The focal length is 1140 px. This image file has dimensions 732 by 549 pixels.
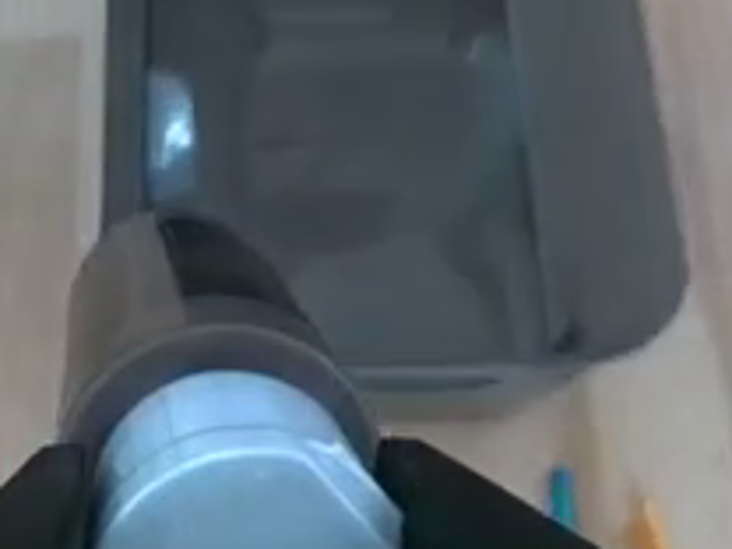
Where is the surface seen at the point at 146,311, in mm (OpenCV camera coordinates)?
(-24, 4, 124)

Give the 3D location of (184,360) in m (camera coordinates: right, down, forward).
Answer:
(-0.018, 0.009, 0.114)

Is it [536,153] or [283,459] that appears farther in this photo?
[536,153]

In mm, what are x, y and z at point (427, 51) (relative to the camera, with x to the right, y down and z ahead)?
(18, -73, 387)

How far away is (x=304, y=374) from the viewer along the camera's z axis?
115 millimetres

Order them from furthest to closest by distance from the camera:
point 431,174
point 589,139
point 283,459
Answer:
point 431,174 > point 589,139 > point 283,459

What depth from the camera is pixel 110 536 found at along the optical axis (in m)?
0.09

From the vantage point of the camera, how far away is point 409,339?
1.160ft

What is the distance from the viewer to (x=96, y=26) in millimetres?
380

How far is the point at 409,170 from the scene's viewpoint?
14.65 inches

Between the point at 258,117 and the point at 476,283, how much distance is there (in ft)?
0.28

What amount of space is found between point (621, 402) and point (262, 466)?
0.27 metres

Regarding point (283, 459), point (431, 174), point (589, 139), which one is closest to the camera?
point (283, 459)

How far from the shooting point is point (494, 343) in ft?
1.17

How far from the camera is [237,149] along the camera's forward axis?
1.208 feet

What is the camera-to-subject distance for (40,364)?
33.7 centimetres

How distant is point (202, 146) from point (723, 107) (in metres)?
0.17

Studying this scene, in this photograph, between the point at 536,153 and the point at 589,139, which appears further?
the point at 536,153

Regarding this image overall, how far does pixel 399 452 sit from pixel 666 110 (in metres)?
0.31

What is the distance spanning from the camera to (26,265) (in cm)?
34.8

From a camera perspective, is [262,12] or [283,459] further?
[262,12]

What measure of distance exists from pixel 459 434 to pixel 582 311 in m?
0.05

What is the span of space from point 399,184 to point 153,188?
0.08 meters
